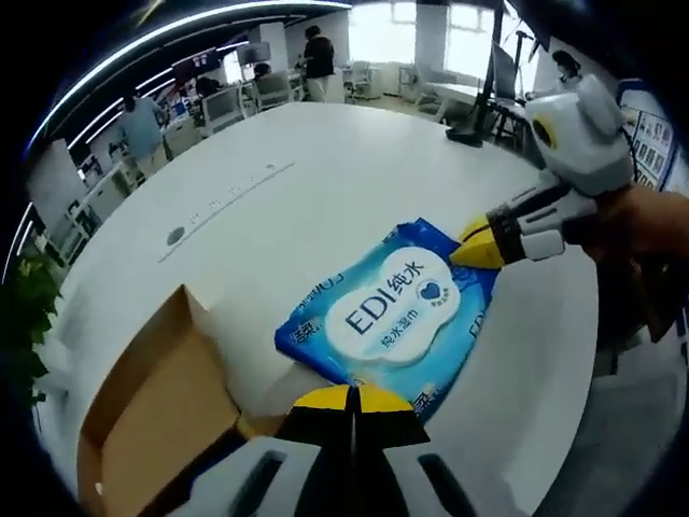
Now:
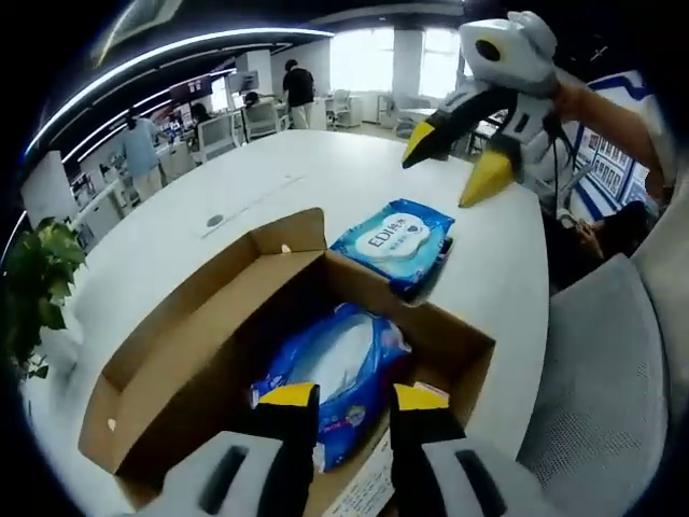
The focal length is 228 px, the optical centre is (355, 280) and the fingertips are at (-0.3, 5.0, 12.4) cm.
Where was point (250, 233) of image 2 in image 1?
[182, 289]
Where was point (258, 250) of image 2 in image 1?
[190, 316]
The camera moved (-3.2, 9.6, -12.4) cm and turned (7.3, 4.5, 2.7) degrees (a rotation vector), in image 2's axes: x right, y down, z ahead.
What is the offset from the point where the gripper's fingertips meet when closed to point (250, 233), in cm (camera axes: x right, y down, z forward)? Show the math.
In image 1: (182, 289)
Lens distortion: too large to triangulate
Depth by eye ≈ 27.9 cm
Right of the camera ≈ -14.1 cm
Down from the camera ≈ -6.4 cm
Offset = (right, down, depth) - fingertips = (-14.1, -6.4, 27.9) - (-0.3, 5.0, 12.4) = (-13.8, -11.4, 15.5) cm
Between the fingers? no
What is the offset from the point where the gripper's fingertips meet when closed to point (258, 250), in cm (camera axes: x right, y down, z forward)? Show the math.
In image 1: (190, 316)
Lens distortion: significant, but it mostly cancels in the depth
Without the rotation = (190, 316) rotated by (-7.3, -4.5, -2.7) degrees = (158, 359)
Parallax in y = 359 - 250 = 109 px
Pixels from centre = 359 - 280 = 79 px
Depth = (focal length × move down - pixels from centre × move ahead) / parallax = (228 × 9.6 - 79 × (-12.4)) / 109 = (2188.8 - (-979.6)) / 109 = 3168.4 / 109 = 29.1 cm
Right of the camera ≈ -13.2 cm
Down from the camera ≈ -4.2 cm
Offset = (right, down, depth) - fingertips = (-13.2, -4.2, 29.1) - (-0.3, 5.0, 12.4) = (-12.9, -9.2, 16.7) cm
Between the fingers? no
